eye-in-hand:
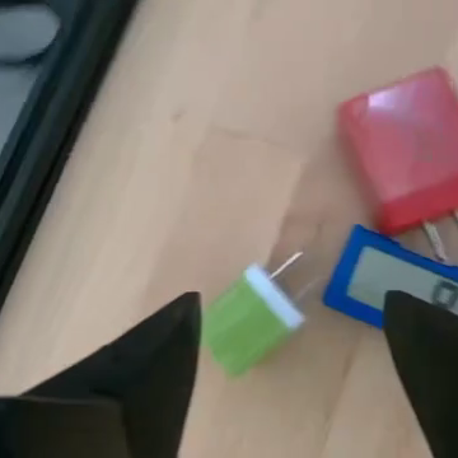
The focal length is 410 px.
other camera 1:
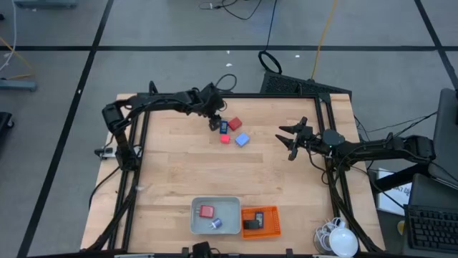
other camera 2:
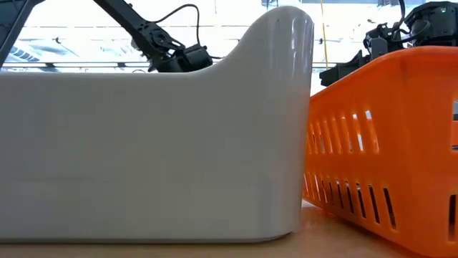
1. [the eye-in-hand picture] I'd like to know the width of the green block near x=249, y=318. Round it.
Side to side, the width of the green block near x=249, y=318 is about 3 cm.
